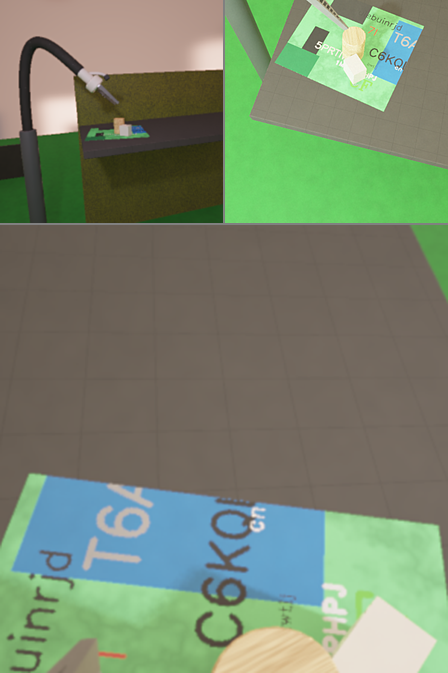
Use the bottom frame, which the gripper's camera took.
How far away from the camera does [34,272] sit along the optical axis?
0.425m

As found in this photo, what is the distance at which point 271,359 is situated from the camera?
38.3 cm

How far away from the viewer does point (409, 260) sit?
0.477 metres

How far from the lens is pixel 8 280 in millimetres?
417

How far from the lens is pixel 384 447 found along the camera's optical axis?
337mm

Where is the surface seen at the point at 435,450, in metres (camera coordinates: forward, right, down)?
(0.338, 0.147, 0.001)

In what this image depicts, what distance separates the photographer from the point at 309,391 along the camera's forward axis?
14.37 inches

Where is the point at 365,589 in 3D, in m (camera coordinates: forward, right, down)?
(0.272, 0.080, 0.080)

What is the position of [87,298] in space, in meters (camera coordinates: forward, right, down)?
(0.410, -0.103, -0.113)

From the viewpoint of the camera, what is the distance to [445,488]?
1.045ft

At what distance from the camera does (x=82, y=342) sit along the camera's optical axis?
1.247ft

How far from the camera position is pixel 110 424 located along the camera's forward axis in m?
0.335
